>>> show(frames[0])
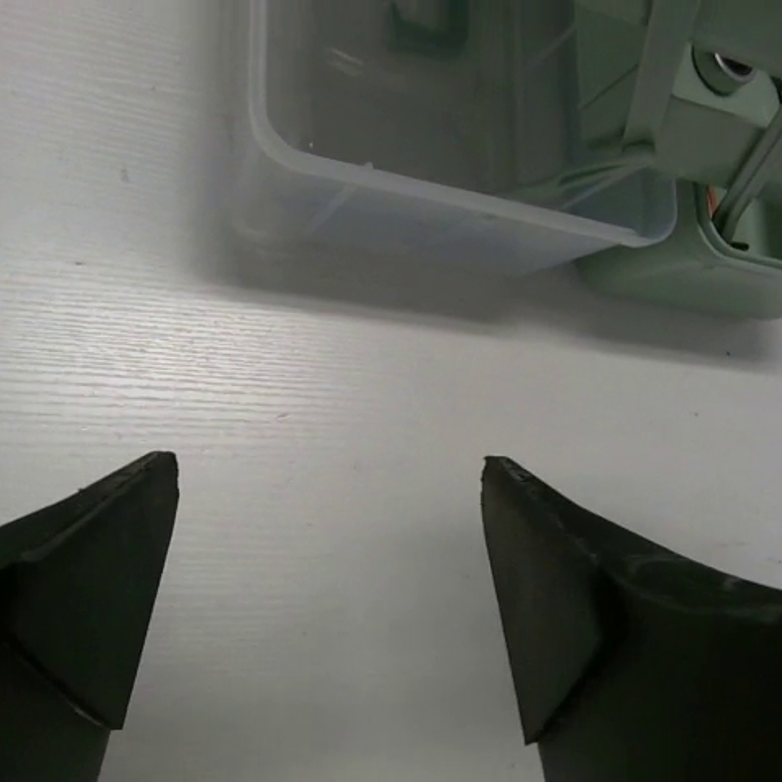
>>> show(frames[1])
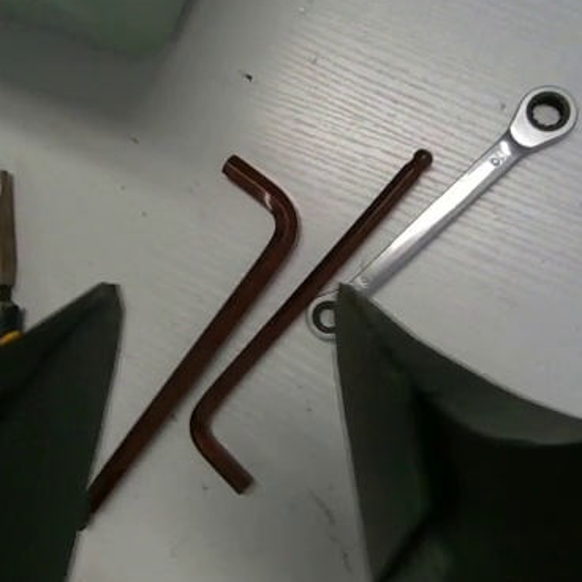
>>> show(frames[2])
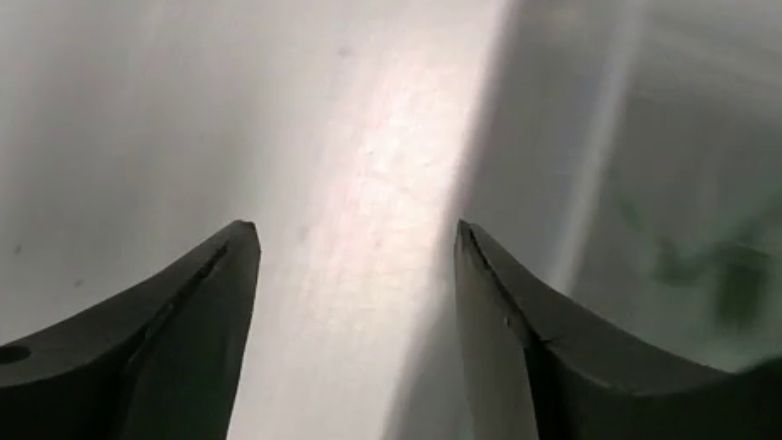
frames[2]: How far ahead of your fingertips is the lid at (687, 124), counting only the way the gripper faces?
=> about 19.4cm
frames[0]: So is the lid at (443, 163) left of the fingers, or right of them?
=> right
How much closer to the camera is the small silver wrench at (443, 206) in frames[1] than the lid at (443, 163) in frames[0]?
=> 14.5cm
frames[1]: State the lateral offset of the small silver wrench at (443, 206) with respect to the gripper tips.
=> right 8.3cm
